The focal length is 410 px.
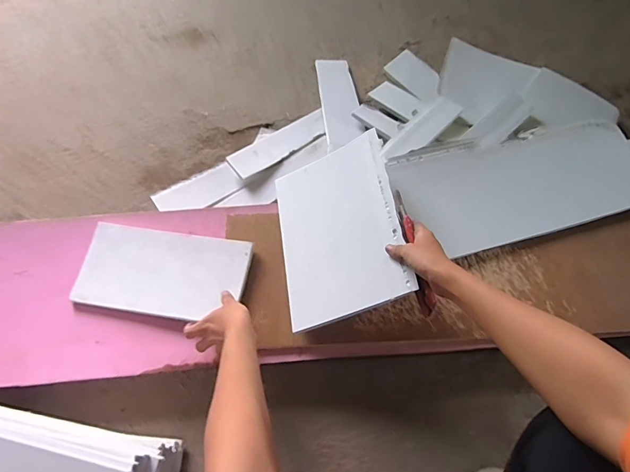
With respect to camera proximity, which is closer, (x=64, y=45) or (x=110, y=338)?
(x=110, y=338)

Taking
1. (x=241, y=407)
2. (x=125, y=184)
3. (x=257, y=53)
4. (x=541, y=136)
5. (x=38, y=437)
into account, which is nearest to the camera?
(x=241, y=407)

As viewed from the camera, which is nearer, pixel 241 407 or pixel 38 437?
pixel 241 407

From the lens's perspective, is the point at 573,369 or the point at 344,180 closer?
the point at 573,369

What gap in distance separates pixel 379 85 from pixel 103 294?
644mm

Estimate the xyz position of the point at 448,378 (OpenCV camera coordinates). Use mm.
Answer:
(212, 227, 632)

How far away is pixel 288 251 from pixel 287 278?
0.044 metres

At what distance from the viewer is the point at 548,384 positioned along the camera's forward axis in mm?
324

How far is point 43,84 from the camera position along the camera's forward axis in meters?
0.949

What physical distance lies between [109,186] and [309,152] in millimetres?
393

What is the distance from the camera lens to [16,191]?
835mm

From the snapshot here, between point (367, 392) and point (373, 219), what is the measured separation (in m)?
0.274

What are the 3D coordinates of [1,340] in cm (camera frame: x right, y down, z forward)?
(-47.2, 15.9, 66.0)

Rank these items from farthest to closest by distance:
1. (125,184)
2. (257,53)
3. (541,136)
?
1. (257,53)
2. (125,184)
3. (541,136)

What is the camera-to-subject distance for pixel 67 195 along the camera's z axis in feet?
2.691

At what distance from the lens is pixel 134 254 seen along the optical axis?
68.3cm

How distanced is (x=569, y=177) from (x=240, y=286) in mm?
599

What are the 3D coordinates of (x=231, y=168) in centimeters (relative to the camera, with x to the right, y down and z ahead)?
(-15.5, -12.6, 78.3)

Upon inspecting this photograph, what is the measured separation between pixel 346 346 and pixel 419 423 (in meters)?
0.165

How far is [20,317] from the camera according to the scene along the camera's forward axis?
2.198 feet

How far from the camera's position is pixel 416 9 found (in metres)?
0.982

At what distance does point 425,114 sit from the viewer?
76.3 cm

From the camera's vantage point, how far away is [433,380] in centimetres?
63.3
